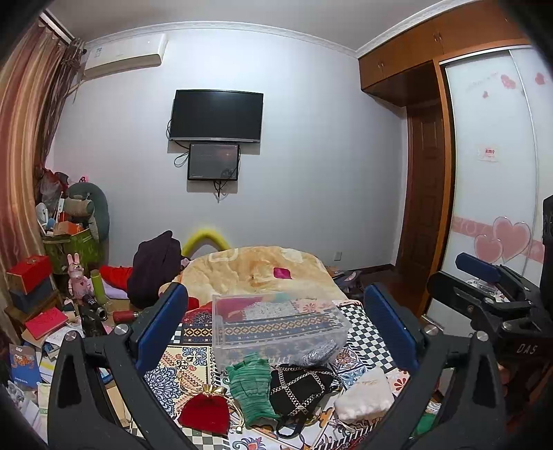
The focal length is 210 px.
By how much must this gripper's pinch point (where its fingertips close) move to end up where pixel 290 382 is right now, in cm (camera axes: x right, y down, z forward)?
(2.1, 20.9, 12.9)

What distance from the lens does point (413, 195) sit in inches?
81.00

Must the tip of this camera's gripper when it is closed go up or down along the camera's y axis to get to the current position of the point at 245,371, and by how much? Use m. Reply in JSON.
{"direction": "down", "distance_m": 0.178}

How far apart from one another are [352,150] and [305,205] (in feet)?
2.481

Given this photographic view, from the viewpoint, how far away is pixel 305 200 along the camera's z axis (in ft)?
6.244

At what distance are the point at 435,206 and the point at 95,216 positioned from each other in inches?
122.73

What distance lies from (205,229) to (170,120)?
972mm

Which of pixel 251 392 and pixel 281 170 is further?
pixel 281 170

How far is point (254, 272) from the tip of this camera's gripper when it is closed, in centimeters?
86.1

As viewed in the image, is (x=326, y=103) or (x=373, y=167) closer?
(x=326, y=103)

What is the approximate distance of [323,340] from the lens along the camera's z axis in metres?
0.338

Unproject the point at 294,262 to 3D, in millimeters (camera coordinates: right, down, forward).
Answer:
(91, 197, 1070)

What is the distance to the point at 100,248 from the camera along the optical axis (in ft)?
4.323

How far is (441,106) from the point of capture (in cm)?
146.5

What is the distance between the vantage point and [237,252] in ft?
3.433

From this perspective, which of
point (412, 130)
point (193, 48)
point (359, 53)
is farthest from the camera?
point (412, 130)

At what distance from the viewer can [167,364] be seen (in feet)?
0.983

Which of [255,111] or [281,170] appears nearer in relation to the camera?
[255,111]

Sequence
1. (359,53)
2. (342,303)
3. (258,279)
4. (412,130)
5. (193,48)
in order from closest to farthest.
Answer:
(342,303) < (258,279) < (193,48) < (359,53) < (412,130)

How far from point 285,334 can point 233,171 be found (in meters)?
1.388

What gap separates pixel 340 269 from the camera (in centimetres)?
218.6

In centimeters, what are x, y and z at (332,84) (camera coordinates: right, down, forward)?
(55.2, -138.9, 175.1)

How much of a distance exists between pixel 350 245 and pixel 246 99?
173.9 cm

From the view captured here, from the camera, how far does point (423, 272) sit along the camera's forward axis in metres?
1.886

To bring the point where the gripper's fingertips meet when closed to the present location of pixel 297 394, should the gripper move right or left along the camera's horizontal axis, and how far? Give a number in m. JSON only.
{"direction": "right", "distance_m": 0.029}

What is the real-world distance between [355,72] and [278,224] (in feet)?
6.118

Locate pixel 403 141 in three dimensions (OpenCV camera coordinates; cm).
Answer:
(152.8, -99.8, 211.1)
